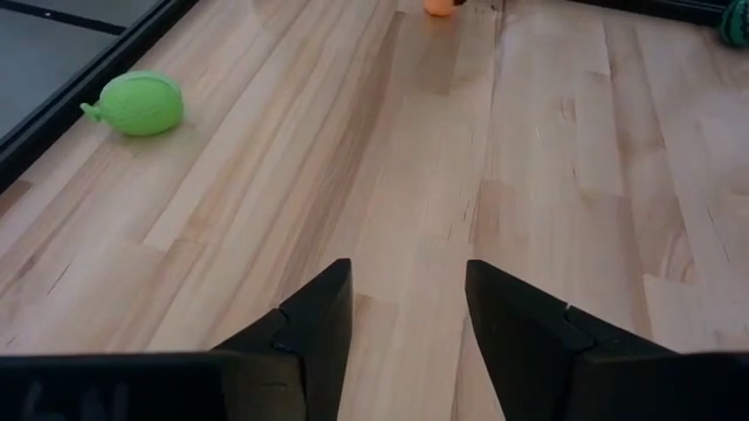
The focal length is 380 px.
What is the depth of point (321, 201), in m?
0.33
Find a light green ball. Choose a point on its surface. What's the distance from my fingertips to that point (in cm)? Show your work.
Where the fingertips would meet: pixel (412, 280), depth ~ 11.0 cm
Light green ball: pixel (138, 105), depth ~ 33.1 cm
Forward = object depth - fingertip depth = 33.1 - 11.0 = 22.1 cm
Right of the fingertips ~ -22.0 cm
Down from the fingertips ~ -11.5 cm
Straight-line distance = sqrt(forward**2 + right**2 + down**2) = sqrt(22.1**2 + (-22.0)**2 + (-11.5)**2) = 33.2 cm
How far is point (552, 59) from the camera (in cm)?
46.6
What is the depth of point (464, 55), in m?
0.46
